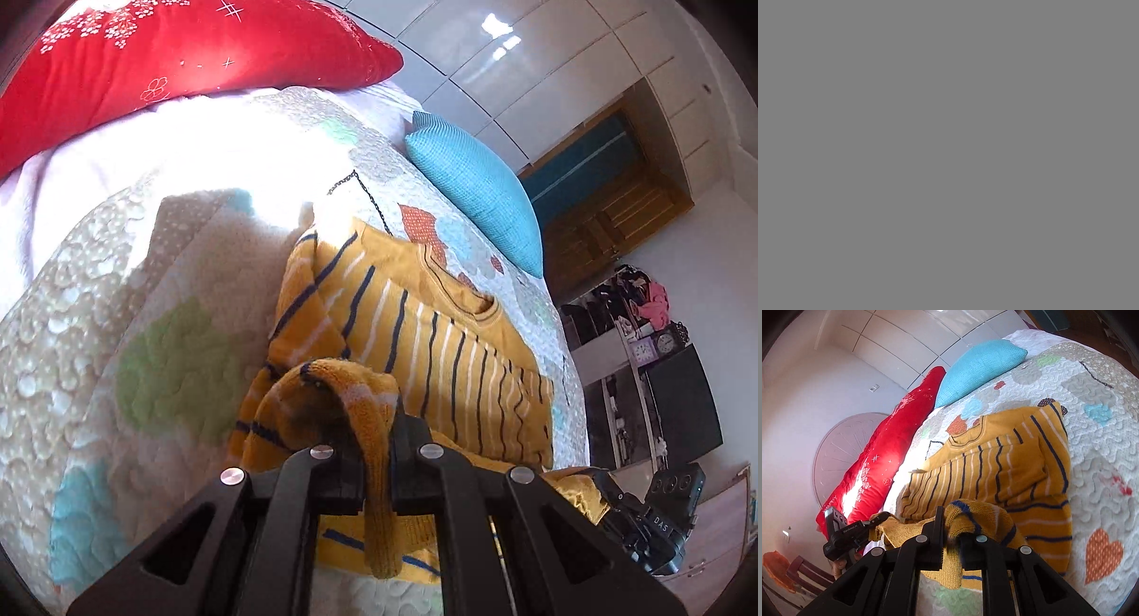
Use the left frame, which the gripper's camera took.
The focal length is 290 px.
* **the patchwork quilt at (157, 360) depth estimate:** 13 centimetres
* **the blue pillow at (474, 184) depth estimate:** 50 centimetres
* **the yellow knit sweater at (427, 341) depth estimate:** 27 centimetres
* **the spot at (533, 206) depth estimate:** 281 centimetres
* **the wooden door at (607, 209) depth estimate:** 216 centimetres
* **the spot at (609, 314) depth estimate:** 171 centimetres
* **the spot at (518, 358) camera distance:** 38 centimetres
